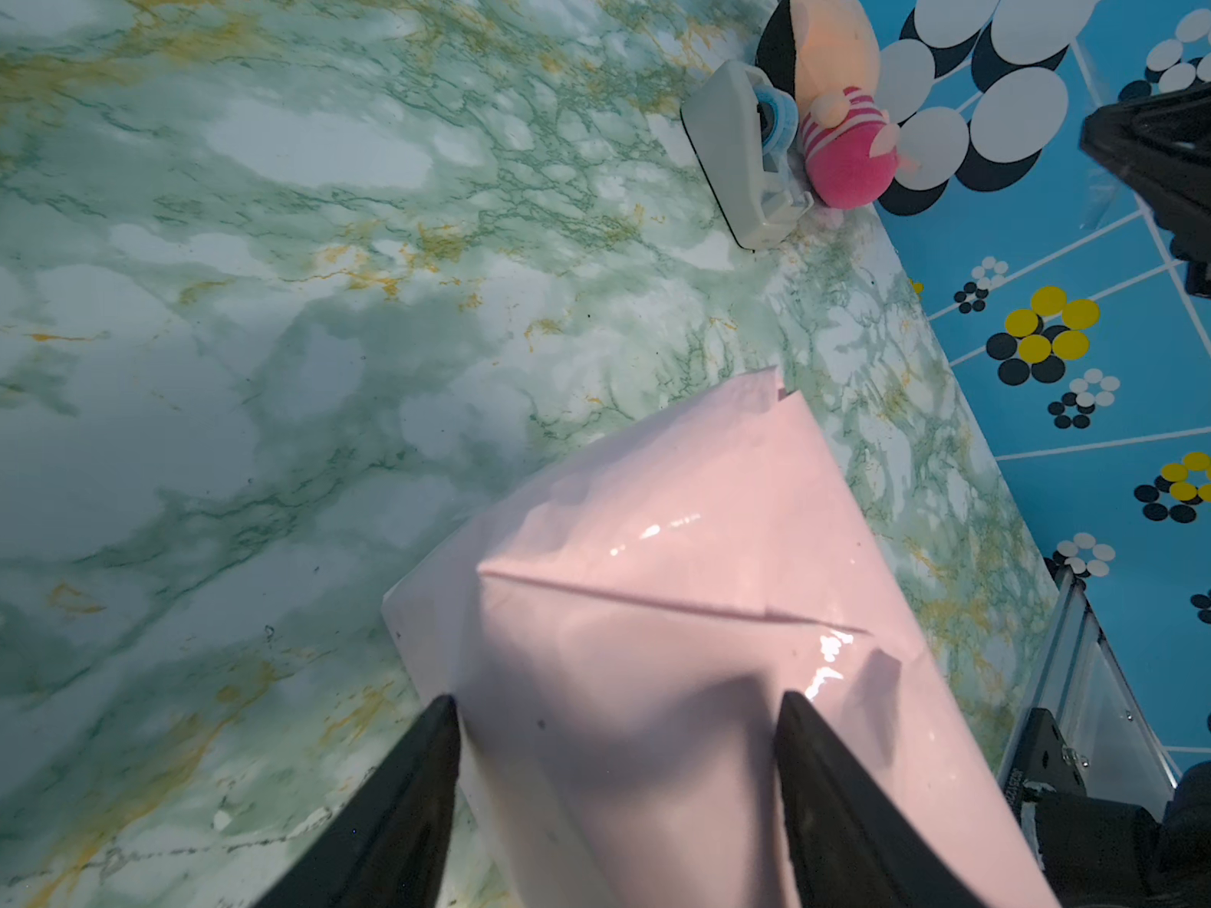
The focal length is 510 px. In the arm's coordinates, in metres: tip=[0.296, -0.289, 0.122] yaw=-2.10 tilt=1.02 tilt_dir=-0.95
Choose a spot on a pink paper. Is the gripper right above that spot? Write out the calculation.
Pink paper: pixel (671, 583)
Going straight down, the gripper lands at: (609, 722)
Error right in the picture ~ 0.000 m
Error up in the picture ~ 0.021 m
Picture right, in the arm's axes = (cos(yaw), sin(yaw)) = (cos(-2.10), sin(-2.10)) = (-0.505, -0.863)
Picture up, in the arm's axes = (-sin(yaw), cos(yaw)) = (0.863, -0.505)
Move = error right * picture right + error up * picture up = 0.000 * (-0.505, -0.863) + 0.021 * (0.863, -0.505) = (0.018, -0.011) m
New position = tip + move = (0.296, -0.289) + (0.018, -0.011) = (0.314, -0.300) m
Distance to move = sqrt(0.018**2 + (-0.011)**2) = 0.021 m
Lined up (within 0.02 m)? 0.021 >= 0.02, so no
